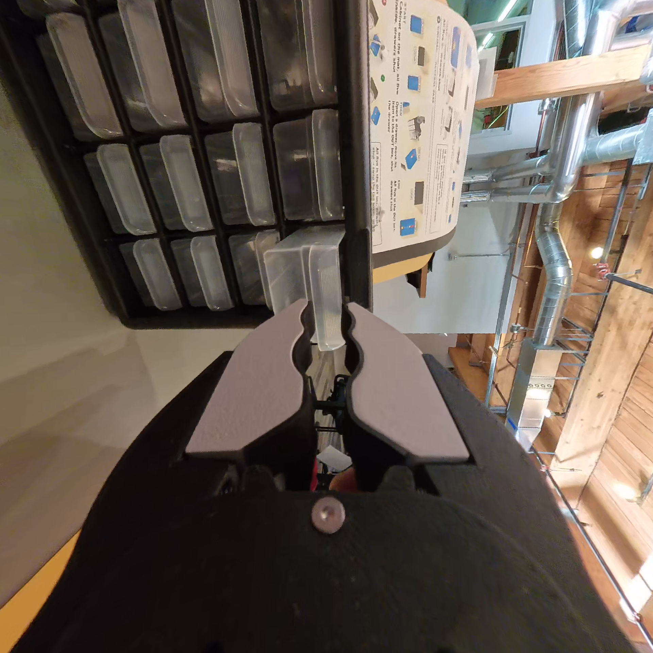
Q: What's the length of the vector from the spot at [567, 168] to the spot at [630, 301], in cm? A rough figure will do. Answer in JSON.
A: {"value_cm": 134}
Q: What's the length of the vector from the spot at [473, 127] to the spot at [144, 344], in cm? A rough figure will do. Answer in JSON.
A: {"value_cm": 460}
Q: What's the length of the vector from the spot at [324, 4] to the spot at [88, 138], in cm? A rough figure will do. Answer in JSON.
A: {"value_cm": 17}
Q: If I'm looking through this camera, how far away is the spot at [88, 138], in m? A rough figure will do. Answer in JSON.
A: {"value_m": 0.18}
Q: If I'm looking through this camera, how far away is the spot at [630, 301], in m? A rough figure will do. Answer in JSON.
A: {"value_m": 2.52}
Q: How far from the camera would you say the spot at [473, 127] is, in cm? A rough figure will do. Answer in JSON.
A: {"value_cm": 349}
